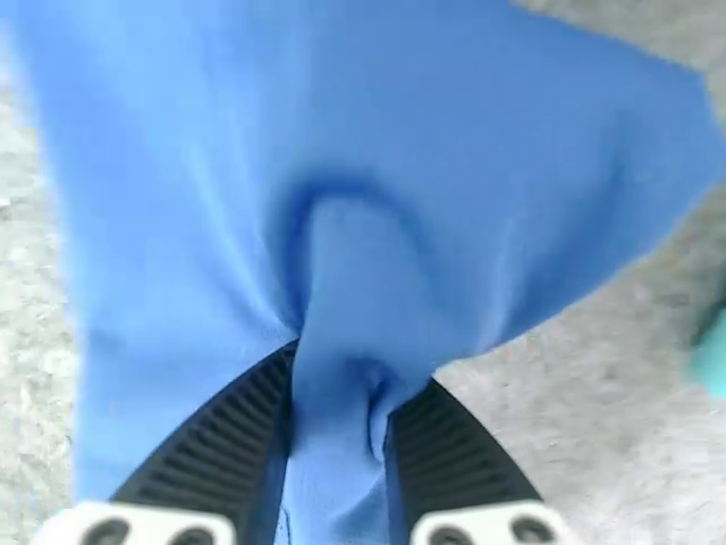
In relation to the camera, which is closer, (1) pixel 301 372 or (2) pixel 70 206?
(1) pixel 301 372

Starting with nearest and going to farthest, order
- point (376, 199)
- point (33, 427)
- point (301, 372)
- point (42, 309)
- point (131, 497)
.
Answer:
point (131, 497) → point (301, 372) → point (376, 199) → point (42, 309) → point (33, 427)

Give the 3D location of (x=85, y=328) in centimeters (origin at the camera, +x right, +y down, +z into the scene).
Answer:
(-10.0, 1.9, 17.9)

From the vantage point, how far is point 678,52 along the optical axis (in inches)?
5.34

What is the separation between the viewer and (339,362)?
0.417 feet

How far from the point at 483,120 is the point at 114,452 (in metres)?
0.19

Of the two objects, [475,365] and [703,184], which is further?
[475,365]

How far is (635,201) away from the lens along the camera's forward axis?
0.15 metres

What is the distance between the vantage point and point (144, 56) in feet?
0.43

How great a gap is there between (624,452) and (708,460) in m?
0.04

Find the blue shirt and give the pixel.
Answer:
[342, 215]

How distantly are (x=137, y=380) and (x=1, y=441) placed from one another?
0.09 meters

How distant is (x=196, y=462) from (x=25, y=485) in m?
0.21

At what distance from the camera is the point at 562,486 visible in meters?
0.24

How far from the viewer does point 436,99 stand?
0.13 metres

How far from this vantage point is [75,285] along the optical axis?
0.560 feet

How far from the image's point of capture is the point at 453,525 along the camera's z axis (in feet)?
0.25

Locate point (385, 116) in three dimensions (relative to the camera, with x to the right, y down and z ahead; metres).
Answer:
(0.003, -0.041, 0.135)
